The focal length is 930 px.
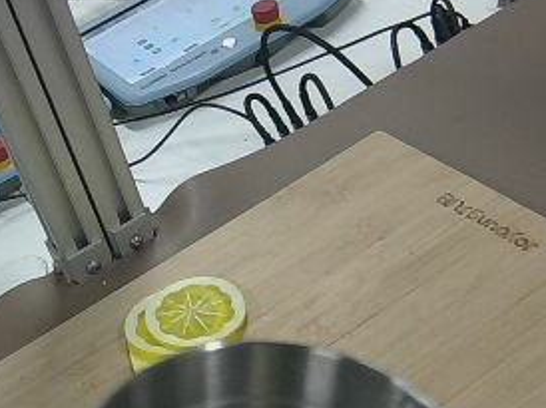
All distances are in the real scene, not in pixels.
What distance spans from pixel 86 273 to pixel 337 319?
17.6 cm

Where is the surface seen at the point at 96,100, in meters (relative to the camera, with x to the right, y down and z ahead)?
(-0.103, -0.061, 0.538)

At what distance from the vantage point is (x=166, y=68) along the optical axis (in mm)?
945

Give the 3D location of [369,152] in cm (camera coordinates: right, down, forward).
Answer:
(6.2, -3.3, 61.1)

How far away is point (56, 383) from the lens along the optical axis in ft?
1.65

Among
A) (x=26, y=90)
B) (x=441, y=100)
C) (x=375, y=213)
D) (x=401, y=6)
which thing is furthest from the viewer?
(x=401, y=6)

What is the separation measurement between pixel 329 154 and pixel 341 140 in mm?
17

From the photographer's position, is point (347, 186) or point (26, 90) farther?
point (347, 186)

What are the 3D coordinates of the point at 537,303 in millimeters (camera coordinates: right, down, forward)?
(132, 51, 483)

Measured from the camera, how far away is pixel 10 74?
502 mm

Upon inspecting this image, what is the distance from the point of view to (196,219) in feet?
2.01

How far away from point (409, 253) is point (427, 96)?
183 mm

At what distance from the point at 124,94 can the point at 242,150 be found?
0.16m

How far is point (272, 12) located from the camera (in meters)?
0.96

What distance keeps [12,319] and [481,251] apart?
28.6 cm

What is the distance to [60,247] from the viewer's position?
0.57 m

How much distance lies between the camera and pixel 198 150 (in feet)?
2.81

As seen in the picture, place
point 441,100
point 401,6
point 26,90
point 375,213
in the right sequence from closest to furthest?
point 26,90 < point 375,213 < point 441,100 < point 401,6

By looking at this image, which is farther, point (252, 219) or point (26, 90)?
point (252, 219)

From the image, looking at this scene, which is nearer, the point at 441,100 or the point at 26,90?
the point at 26,90

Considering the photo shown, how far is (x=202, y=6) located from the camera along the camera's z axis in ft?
3.40

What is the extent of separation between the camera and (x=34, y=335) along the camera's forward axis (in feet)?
1.82

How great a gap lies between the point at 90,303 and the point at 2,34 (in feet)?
0.57
